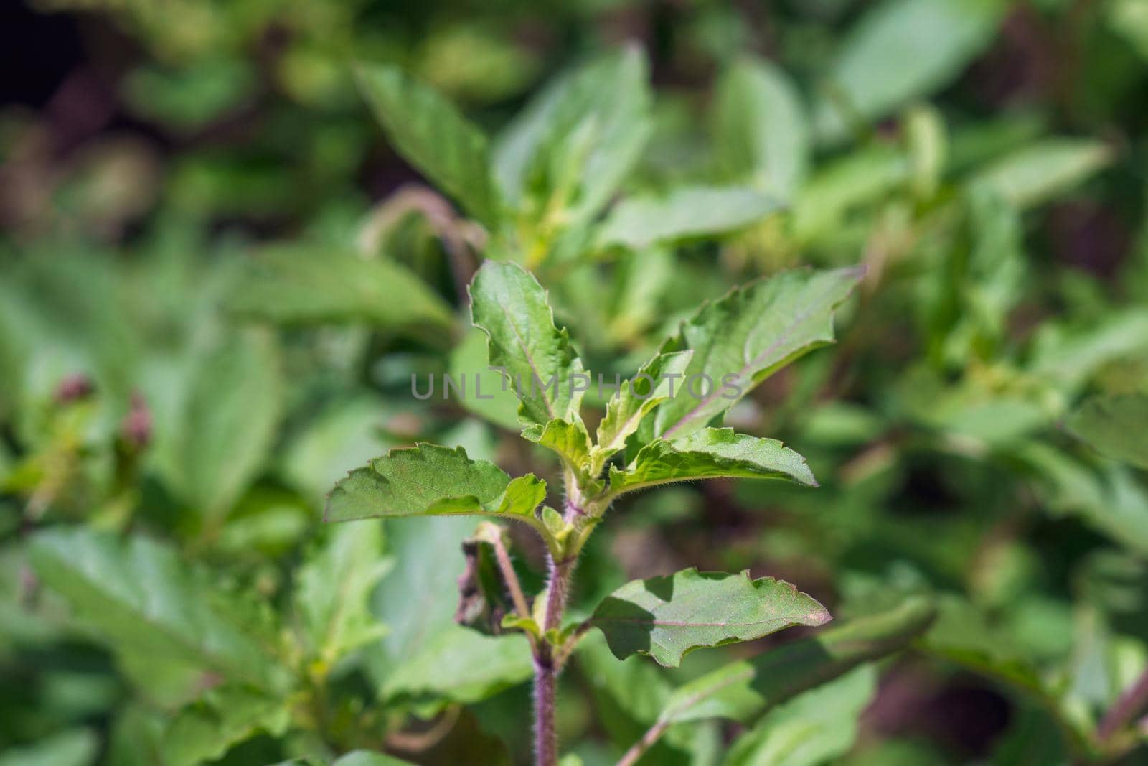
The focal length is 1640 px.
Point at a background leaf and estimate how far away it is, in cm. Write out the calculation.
Location: (682, 216)
Edge pixels: (600, 230), (776, 200)
Span in pixels = √((776 − 600)² + (230 − 200)²) = 179 px
True span ≈ 3.0 cm
Distance from the camera = focal length × true span / span in pixels = 1640 × 3.0 / 179 = 27.5 cm
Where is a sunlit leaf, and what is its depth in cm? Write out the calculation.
Location: (700, 612)
Edge pixels: (593, 624), (824, 608)
Span in pixels = √((824 − 593)² + (624 − 608)²) = 232 px
True span ≈ 3.0 cm
Distance from the camera = focal length × true span / span in pixels = 1640 × 3.0 / 232 = 21.2 cm
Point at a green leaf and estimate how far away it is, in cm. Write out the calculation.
Location: (797, 666)
Edge pixels: (661, 719), (935, 611)
Span in pixels = √((935 − 661)² + (719 − 611)²) = 295 px
True span ≈ 4.4 cm
Distance from the camera = focal length × true span / span in pixels = 1640 × 4.4 / 295 = 24.5 cm
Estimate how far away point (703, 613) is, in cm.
21.4
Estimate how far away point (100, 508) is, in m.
0.32
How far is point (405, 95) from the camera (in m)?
0.28
